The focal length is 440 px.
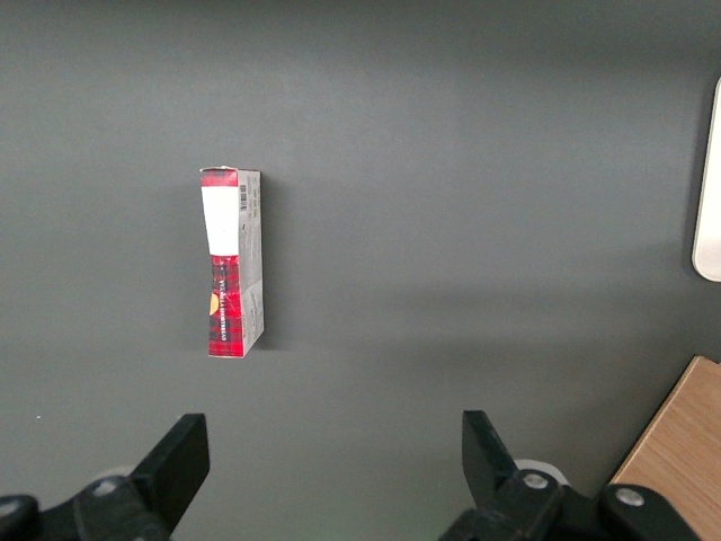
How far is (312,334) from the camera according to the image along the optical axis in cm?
57.4

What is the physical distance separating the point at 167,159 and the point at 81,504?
50.3 cm

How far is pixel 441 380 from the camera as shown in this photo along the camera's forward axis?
59.0cm

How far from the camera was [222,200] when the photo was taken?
44.7 cm

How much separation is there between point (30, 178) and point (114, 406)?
0.312 meters

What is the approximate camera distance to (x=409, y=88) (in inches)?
19.97

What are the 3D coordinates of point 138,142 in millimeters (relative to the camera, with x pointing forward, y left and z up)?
(520, 270, 160)

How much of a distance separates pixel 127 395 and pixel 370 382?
1.086 feet

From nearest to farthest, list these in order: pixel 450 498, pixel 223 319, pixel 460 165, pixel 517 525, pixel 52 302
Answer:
pixel 517 525 → pixel 223 319 → pixel 460 165 → pixel 52 302 → pixel 450 498

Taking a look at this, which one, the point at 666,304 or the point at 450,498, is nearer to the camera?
the point at 666,304

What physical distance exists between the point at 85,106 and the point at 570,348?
67.5 centimetres

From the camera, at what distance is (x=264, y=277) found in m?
0.558

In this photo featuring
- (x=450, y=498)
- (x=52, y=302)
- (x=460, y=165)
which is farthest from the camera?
(x=450, y=498)

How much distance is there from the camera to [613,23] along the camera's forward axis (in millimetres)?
493

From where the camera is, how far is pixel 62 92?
0.510 metres

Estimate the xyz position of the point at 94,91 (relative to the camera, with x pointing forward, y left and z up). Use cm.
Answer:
(50.9, 31.6, 21.7)

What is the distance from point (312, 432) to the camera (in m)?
0.605

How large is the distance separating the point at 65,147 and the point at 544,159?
0.576 meters

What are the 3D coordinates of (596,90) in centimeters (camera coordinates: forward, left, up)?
(50.7, -27.2, 21.7)

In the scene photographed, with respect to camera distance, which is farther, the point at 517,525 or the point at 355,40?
the point at 355,40

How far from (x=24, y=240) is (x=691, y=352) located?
87.4 cm

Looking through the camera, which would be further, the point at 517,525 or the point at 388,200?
the point at 388,200

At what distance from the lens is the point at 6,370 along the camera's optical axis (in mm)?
534
